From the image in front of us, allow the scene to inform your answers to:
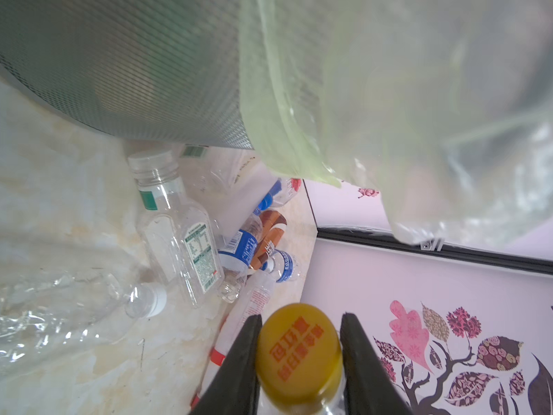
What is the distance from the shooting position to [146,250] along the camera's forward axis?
0.28 metres

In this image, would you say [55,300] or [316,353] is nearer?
[316,353]

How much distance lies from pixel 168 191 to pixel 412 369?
0.77 metres

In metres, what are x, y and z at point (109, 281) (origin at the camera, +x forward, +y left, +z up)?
(0.245, 0.160, -0.066)

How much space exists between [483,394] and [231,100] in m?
0.87

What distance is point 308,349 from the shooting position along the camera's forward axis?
75 mm

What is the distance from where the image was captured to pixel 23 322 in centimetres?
19.6

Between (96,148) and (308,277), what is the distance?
0.78 m

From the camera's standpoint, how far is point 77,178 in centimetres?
21.1

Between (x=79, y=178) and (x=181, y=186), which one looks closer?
(x=79, y=178)

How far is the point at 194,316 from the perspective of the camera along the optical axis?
13.91 inches

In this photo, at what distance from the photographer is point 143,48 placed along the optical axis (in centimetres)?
10.1

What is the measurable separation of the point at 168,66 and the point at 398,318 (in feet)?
2.77

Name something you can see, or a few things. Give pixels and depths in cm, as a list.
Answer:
- green-and-white label [204, 257]: 27.0 cm
- yellow cap [298, 350]: 7.5 cm

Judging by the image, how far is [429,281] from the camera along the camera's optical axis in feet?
2.44

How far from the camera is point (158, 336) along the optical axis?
11.90 inches

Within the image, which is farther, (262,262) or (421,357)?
(421,357)

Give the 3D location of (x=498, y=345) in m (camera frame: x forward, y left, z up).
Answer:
(0.601, -0.618, -0.359)
